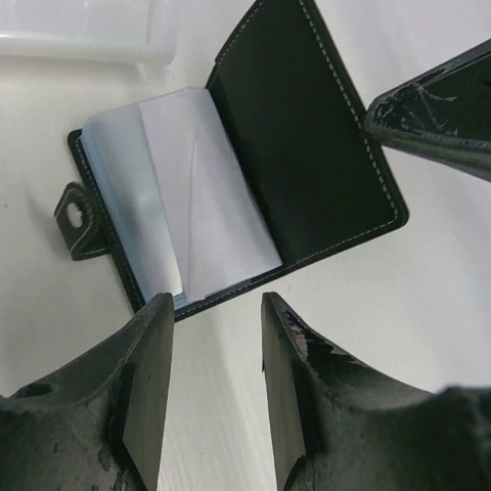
Q1. How far must you still advance to be level with the black card holder at (289, 106)? [mm]
A1. 72

Q2. What's the horizontal offset of the black card holder at (289, 106) from the tool tip in this view? [mm] Use signs: + is right.
A2. 29

